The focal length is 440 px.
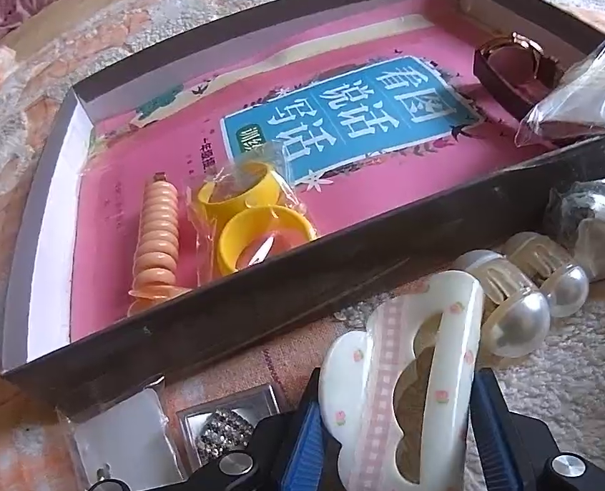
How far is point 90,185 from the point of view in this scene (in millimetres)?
242

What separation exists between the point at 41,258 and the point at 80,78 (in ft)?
0.942

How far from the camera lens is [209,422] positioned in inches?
4.63

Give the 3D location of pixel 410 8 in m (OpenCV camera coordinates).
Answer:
(0.072, -0.182, 0.295)

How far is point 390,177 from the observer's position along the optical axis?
0.184 meters

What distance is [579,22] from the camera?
193 mm

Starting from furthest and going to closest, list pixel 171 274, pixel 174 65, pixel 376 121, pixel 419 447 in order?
pixel 174 65
pixel 376 121
pixel 171 274
pixel 419 447

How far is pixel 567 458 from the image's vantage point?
64 mm

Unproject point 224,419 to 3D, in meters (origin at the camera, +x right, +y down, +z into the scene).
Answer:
(-0.024, 0.048, 0.118)

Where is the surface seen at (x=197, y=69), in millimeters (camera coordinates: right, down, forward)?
(-79, -124, 292)

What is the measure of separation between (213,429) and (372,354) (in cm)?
5.0

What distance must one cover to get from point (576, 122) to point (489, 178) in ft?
0.160

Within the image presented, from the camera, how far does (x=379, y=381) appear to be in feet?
0.364

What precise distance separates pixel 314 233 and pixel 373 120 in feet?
0.267

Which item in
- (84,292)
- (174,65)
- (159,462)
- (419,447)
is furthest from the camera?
(174,65)

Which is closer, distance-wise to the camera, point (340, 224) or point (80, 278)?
point (340, 224)

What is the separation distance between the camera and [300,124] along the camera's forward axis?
219mm

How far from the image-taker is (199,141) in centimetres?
23.5

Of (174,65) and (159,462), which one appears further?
(174,65)

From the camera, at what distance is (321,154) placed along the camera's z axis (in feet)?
0.659

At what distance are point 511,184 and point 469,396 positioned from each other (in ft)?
0.225

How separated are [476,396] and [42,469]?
160mm

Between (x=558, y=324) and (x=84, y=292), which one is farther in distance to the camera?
(x=84, y=292)
